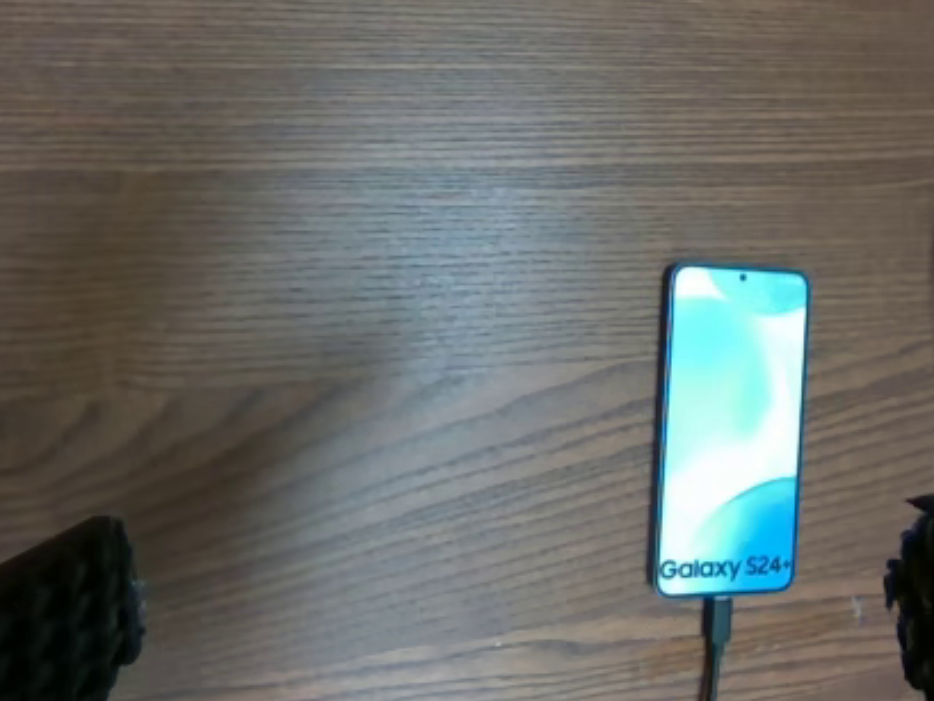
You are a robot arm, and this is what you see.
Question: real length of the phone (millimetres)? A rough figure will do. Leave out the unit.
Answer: 156

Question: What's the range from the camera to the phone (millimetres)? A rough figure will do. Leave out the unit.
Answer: 353

